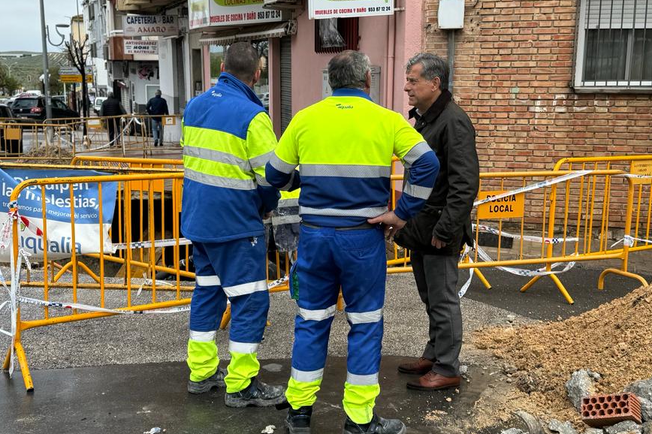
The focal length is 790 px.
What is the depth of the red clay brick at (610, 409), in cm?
430.9
